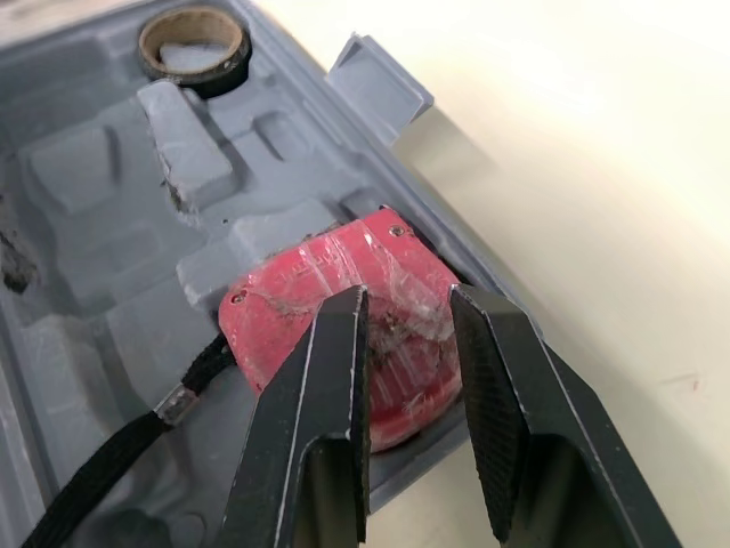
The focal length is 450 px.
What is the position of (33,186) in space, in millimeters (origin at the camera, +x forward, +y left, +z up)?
(147, 109, 28)

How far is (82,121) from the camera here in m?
0.161

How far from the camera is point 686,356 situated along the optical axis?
0.424 feet

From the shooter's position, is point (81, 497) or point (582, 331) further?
point (582, 331)

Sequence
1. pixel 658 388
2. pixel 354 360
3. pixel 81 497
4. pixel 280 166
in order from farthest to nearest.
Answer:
pixel 280 166
pixel 658 388
pixel 81 497
pixel 354 360

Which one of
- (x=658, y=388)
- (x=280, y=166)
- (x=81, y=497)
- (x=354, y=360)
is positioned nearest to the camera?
(x=354, y=360)

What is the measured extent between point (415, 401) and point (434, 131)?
10.9cm

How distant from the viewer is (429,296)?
111 mm

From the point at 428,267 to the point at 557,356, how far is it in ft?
0.171

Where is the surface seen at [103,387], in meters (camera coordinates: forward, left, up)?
(0.115, 0.067, -0.030)

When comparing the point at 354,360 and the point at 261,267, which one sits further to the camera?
the point at 261,267

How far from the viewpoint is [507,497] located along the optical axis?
0.065m

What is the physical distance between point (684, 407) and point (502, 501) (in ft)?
0.289

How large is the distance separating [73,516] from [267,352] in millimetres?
53

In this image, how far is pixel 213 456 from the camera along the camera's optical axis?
11.3cm

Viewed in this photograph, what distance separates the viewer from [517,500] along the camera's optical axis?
64 millimetres

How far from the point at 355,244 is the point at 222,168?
53mm

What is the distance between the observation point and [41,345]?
0.364 ft

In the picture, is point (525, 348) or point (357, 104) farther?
point (357, 104)

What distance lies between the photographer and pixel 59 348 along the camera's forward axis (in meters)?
0.111

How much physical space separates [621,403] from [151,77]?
195mm

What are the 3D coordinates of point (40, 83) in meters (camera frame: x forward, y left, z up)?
(0.167, 0.121, 0.071)

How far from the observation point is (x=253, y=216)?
12.9 centimetres
